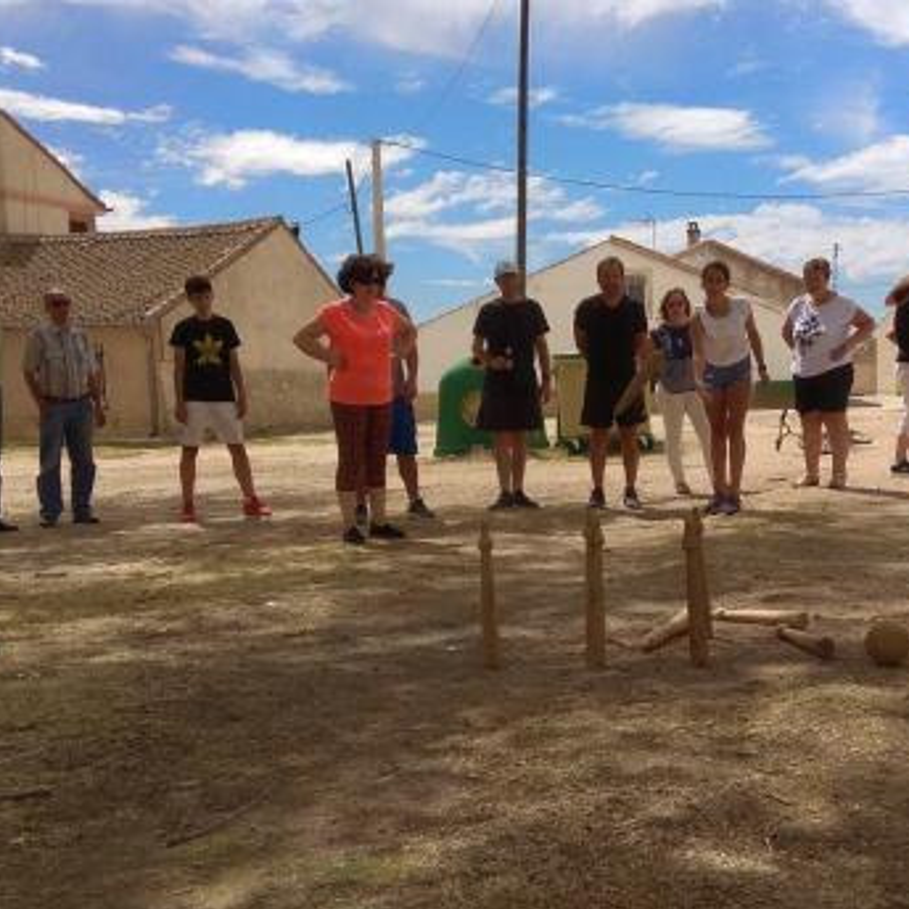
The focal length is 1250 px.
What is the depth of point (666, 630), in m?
4.430
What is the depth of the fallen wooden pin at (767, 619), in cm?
453.9
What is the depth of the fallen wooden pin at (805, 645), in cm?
423.8
